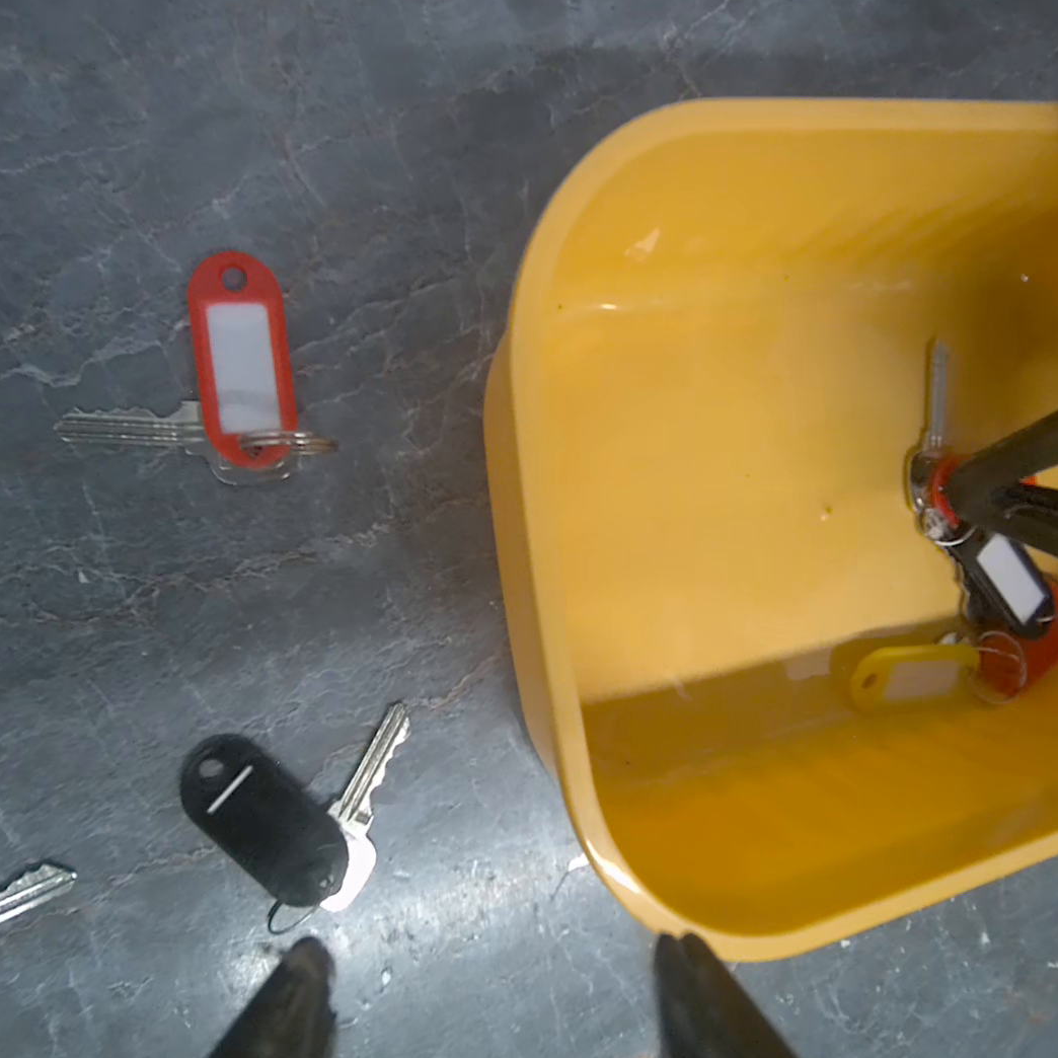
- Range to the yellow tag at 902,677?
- 224 mm
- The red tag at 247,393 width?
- 22 mm
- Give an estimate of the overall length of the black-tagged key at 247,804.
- 50 mm
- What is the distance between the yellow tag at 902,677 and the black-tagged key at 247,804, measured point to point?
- 205 mm
